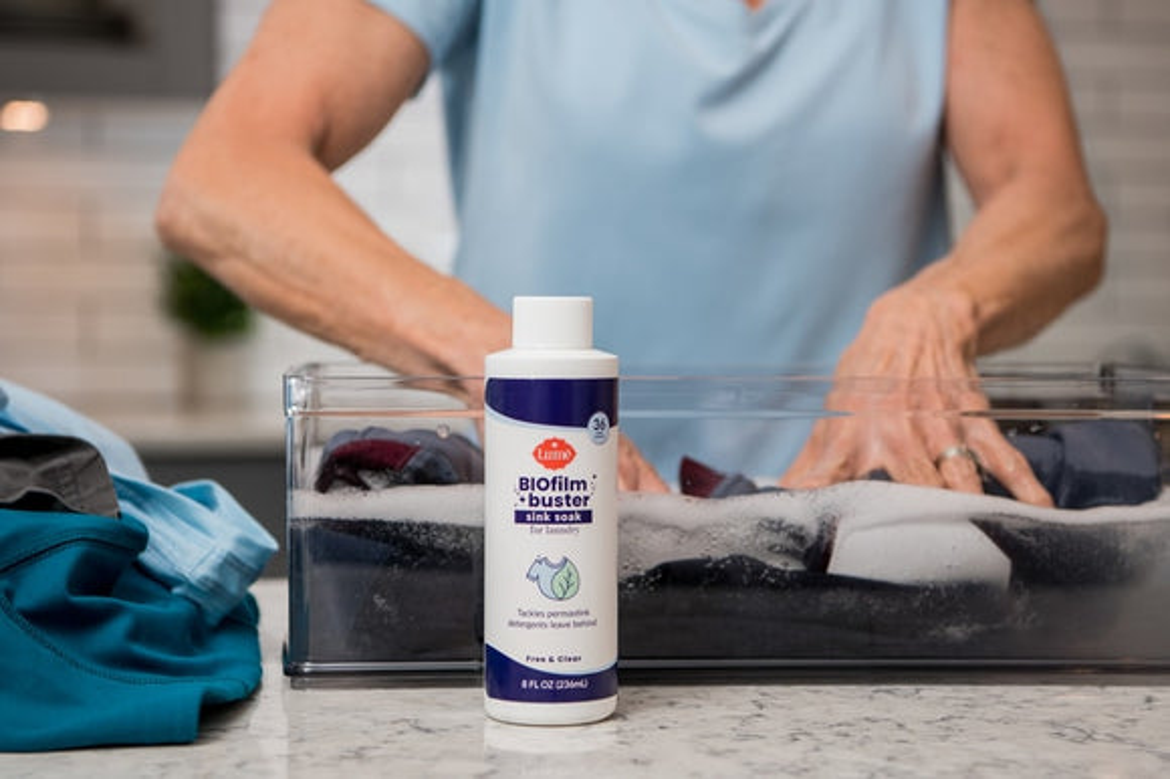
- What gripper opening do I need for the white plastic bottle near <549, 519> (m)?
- 0.047 m wide.
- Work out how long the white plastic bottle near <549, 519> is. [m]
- My estimate is 0.153 m.
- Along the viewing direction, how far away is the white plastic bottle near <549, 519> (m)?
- It's 0.856 m away.
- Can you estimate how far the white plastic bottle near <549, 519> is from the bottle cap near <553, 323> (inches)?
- It's about 2.8 in.
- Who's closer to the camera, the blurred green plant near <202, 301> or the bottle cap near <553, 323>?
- The bottle cap, by the look of it.
